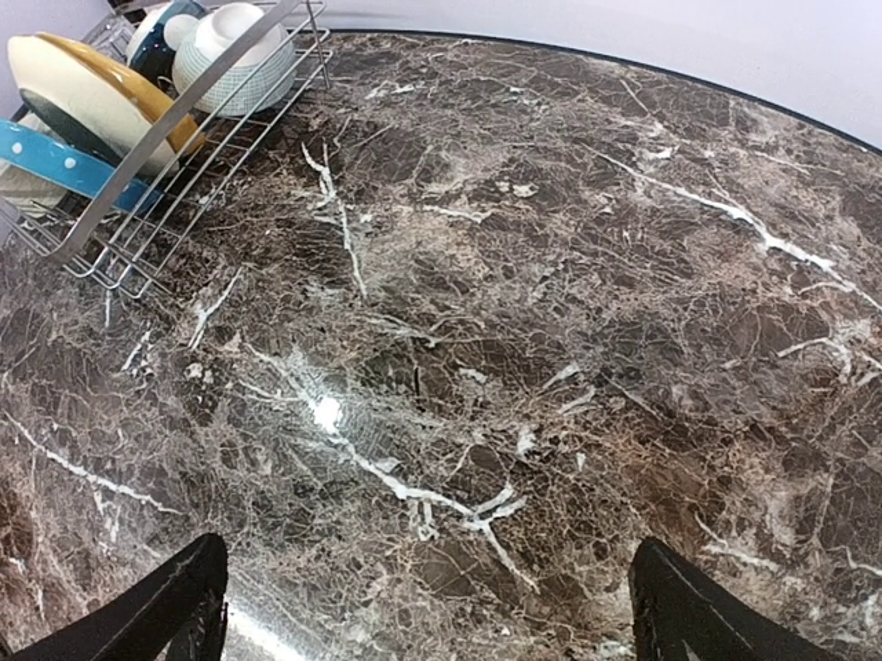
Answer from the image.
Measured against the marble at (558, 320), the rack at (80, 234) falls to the left in the image.
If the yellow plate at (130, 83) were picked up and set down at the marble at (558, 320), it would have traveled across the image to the right.
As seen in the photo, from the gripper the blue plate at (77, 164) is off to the left.
